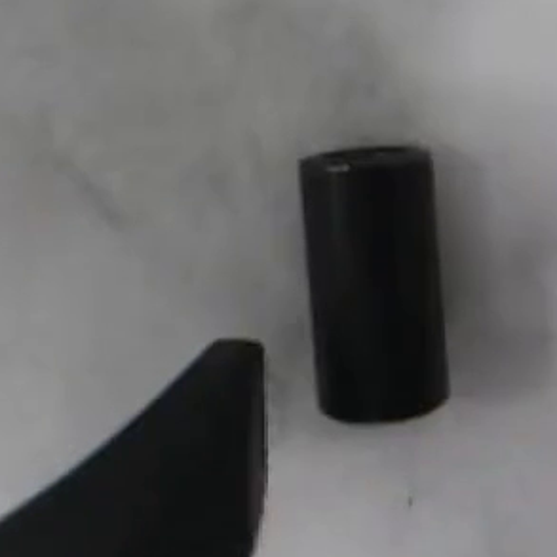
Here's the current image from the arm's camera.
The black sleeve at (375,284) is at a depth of 0.118 m.
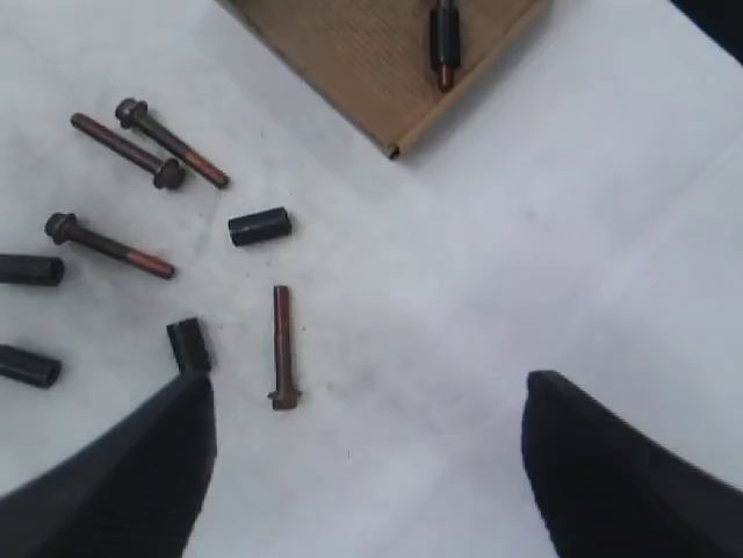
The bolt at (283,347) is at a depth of 0.336 m.
